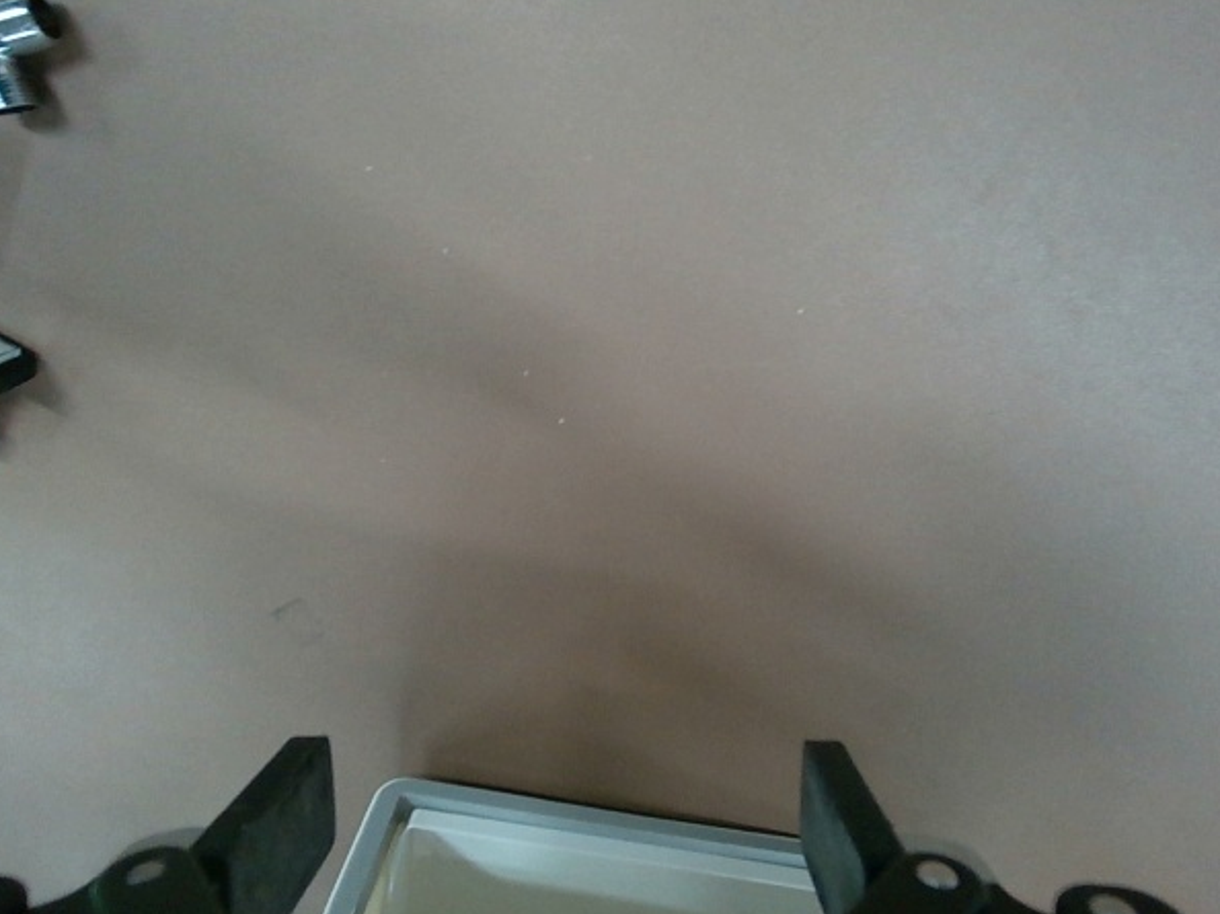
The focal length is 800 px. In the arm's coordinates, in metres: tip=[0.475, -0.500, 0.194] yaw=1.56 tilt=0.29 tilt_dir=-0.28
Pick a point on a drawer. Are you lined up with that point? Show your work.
Drawer: pixel (569, 886)
Where the gripper would land: (627, 461)
Gap right in the picture ≈ -0.032 m
Gap up in the picture ≈ -0.229 m
Picture right, in the arm's axes = (cos(yaw), sin(yaw)) = (cos(1.56), sin(1.56)) = (0.011, 1.000)
Picture up, in the arm's axes = (-sin(yaw), cos(yaw)) = (-1.000, 0.011)
Move = gap right × picture right + gap up × picture up = -0.032 × (0.011, 1.000) + (-0.229) × (-1.000, 0.011) = (0.229, -0.035) m
Target = tip + move = (0.475, -0.500) + (0.229, -0.035) = (0.704, -0.535) m
Length of the move = √(0.229² + (-0.035)²) = 0.232 m
Lined up (within 0.02 m)? 0.232 ≥ 0.02, so no
